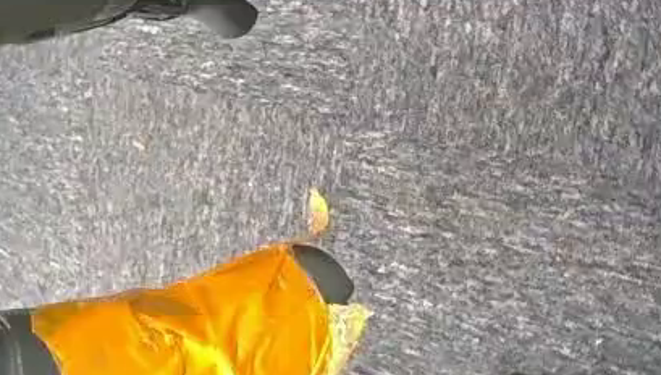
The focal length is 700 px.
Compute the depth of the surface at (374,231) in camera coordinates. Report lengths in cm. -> Close to 74.1 cm.
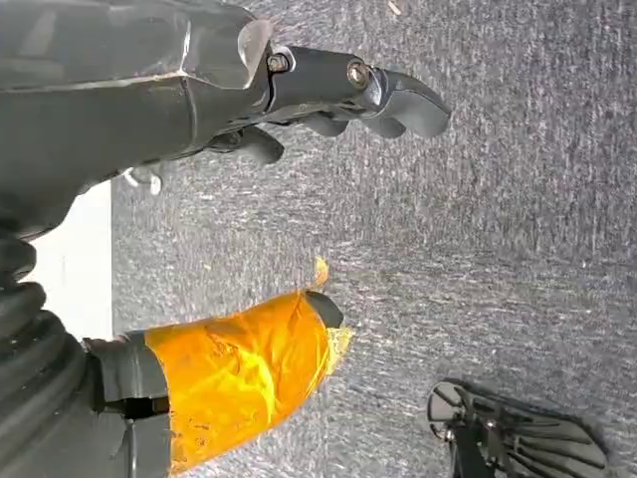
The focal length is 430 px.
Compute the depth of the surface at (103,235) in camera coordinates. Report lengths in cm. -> Close to 127.8 cm.
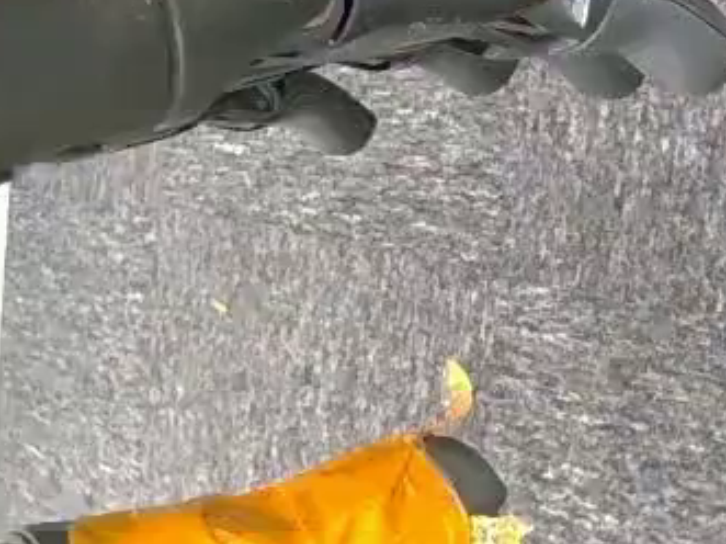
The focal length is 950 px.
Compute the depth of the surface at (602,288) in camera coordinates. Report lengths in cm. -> Close to 67.9 cm.
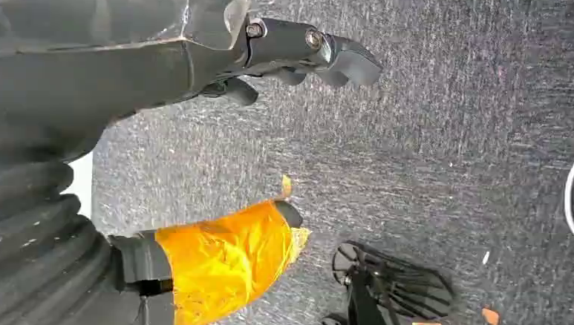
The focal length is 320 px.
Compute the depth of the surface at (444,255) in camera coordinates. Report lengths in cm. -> Close to 57.1 cm.
